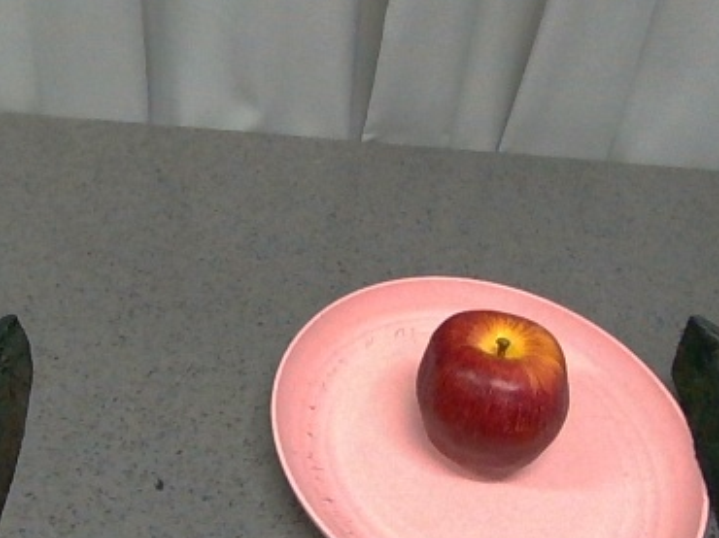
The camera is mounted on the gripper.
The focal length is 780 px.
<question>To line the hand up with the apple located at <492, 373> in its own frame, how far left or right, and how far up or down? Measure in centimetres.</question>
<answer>Right: 9.7 cm, then down: 19.6 cm</answer>
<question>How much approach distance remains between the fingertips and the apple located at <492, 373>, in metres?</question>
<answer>About 0.206 m</answer>
